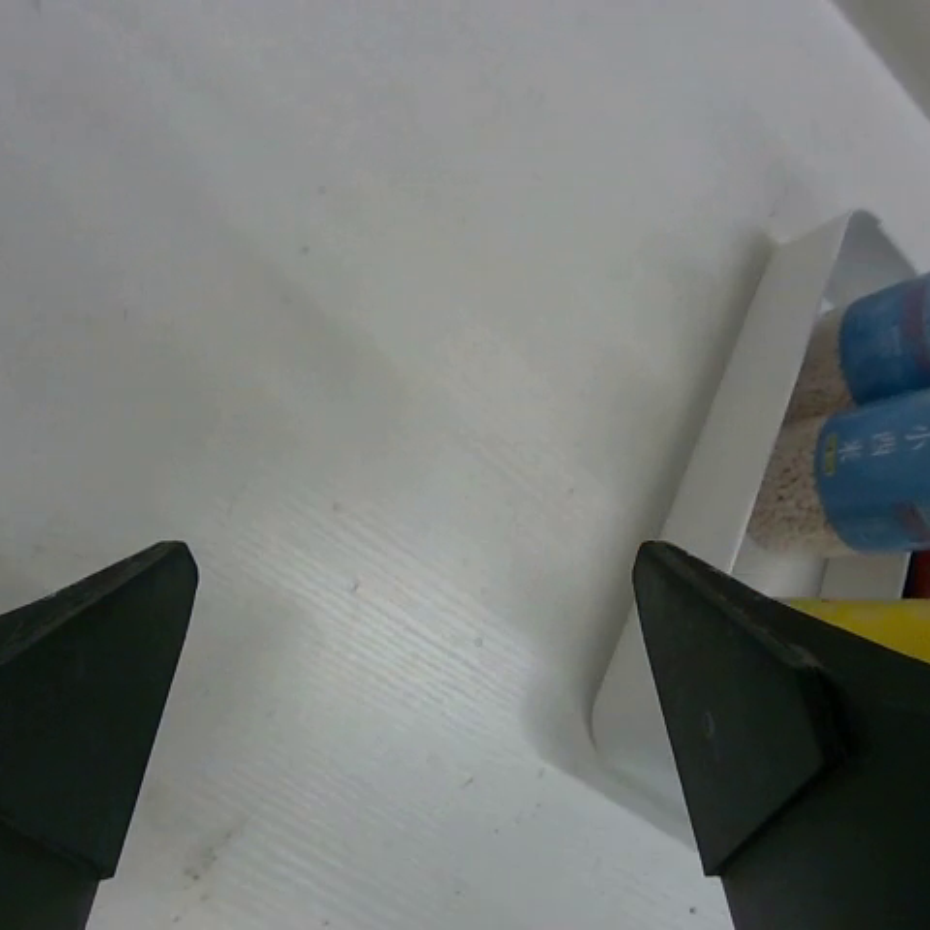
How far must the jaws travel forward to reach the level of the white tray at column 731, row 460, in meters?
0.108 m ahead.
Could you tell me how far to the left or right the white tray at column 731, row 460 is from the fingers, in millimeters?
About 119 mm right.
